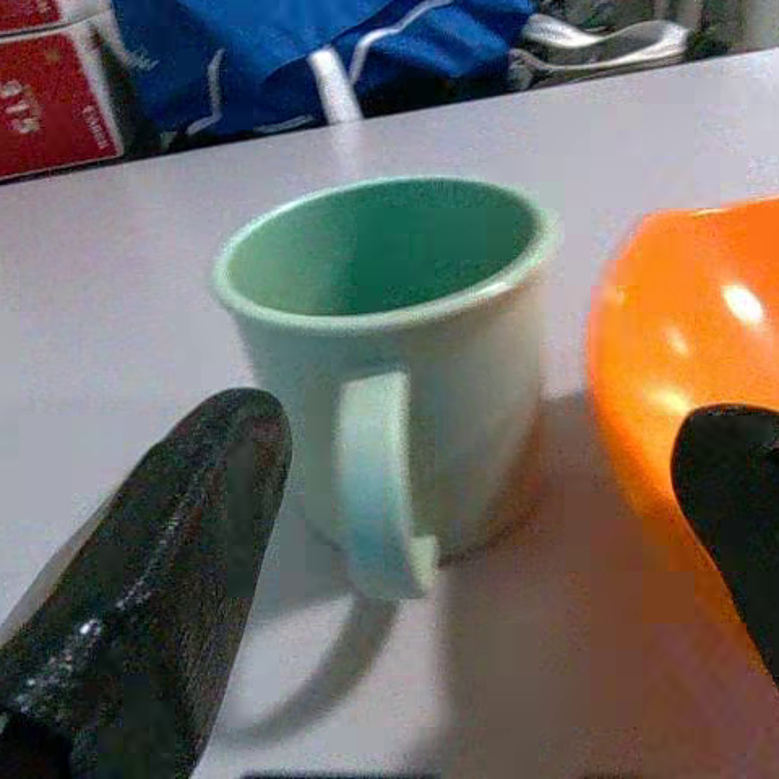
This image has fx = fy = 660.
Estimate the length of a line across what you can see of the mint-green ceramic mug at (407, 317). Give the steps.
True size ~ 11.0 cm
Edges: (358, 182), (487, 537)
Size in pixels = sqrt((487 - 358)**2 + (537 - 182)**2) = 378 px
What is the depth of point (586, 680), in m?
0.15
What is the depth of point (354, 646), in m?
0.16
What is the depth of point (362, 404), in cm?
13.9
